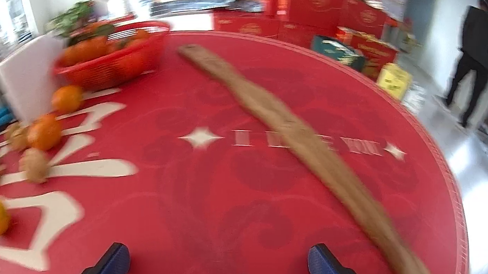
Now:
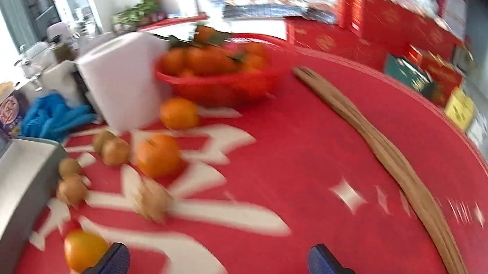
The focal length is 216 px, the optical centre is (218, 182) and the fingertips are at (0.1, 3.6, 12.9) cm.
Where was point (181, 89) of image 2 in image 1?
[74, 79]
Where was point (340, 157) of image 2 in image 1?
[201, 111]
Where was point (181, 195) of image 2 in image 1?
[60, 161]
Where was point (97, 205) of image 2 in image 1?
[5, 184]
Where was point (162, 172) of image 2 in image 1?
[47, 146]
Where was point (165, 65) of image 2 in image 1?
[62, 60]
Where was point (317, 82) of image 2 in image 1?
[198, 53]
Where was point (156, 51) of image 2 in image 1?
[55, 49]
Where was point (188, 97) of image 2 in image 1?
[79, 84]
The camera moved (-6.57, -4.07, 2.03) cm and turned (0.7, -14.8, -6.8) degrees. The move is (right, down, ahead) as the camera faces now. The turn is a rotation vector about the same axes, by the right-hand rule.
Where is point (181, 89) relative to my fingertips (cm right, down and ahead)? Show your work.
Match in image 1: (74, 79)
Lens distortion: too large to triangulate
Depth ≈ 20.2 cm
Right of the camera ≈ -3.8 cm
Down from the camera ≈ -9.4 cm
From the fingertips = (right, down, depth) - fingertips = (-3.8, -9.4, 20.2) - (0.1, 3.6, 12.9) = (-3.9, -13.0, 7.3) cm
Between the fingers? no
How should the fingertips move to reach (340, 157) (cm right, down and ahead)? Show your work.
Match in image 1: (201, 111)
Lens distortion: too large to triangulate
Depth ≈ 16.5 cm
Right of the camera ≈ 10.6 cm
Down from the camera ≈ -2.2 cm
From the fingertips = (right, down, depth) - fingertips = (10.6, -2.2, 16.5) - (0.1, 3.6, 12.9) = (10.5, -5.8, 3.6) cm
Between the fingers? no
